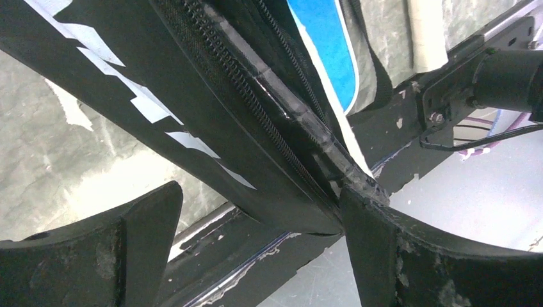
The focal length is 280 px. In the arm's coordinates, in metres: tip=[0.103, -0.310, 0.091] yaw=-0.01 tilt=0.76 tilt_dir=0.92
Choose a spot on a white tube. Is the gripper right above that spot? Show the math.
White tube: pixel (430, 59)
Going straight down, the gripper lands at: (213, 151)
Offset right in the picture ~ 0.204 m
Offset up in the picture ~ 0.072 m
Picture right, in the arm's axes = (cos(yaw), sin(yaw)) = (cos(-0.01), sin(-0.01)) = (1.000, -0.010)
Picture up, in the arm's axes = (-sin(yaw), cos(yaw)) = (0.010, 1.000)
Move = offset right * picture right + offset up * picture up = 0.204 * (1.000, -0.010) + 0.072 * (0.010, 1.000) = (0.205, 0.070) m
Goal = tip + move = (0.103, -0.310) + (0.205, 0.070) = (0.308, -0.240) m
Distance to move = sqrt(0.205**2 + 0.070**2) = 0.217 m
Lined up (within 0.02 m)? 0.217 >= 0.02, so no
